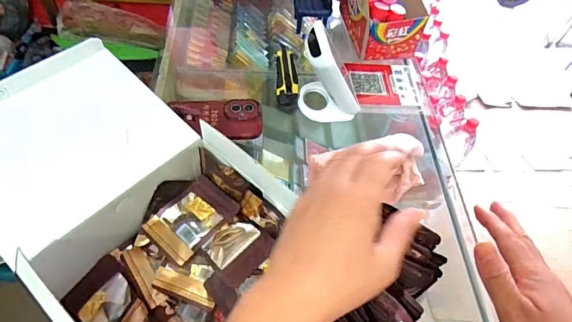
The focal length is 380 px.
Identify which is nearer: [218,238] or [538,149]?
[218,238]

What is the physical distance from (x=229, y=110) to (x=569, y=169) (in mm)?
2049

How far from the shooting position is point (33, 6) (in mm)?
1315

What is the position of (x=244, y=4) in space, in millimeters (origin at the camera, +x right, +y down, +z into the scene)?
(-107, -409, 997)

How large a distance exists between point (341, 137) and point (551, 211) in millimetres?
1558

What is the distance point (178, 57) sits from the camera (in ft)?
2.508

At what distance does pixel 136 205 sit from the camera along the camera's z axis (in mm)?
475

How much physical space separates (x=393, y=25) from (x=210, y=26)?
0.416 m

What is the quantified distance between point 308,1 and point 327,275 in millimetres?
635

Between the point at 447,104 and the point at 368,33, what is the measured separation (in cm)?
51.7

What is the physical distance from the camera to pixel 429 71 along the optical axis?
1161 mm

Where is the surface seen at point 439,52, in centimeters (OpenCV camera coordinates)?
(48.8, -34.6, 121.6)

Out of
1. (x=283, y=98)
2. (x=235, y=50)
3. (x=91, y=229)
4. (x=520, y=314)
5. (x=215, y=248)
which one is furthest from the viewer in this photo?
(x=235, y=50)

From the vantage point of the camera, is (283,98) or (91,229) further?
(283,98)

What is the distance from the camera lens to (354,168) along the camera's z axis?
0.301m

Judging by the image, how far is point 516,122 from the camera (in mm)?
2037

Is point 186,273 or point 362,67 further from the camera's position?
point 362,67

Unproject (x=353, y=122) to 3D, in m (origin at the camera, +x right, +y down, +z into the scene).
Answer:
(0.191, -0.109, 1.082)

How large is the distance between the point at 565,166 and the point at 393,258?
219.5cm

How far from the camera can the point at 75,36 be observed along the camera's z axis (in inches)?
50.74

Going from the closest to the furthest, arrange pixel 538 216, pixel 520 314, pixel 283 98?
pixel 520 314 < pixel 283 98 < pixel 538 216

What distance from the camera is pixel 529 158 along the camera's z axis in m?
1.989

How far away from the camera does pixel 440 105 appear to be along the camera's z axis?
3.620 ft
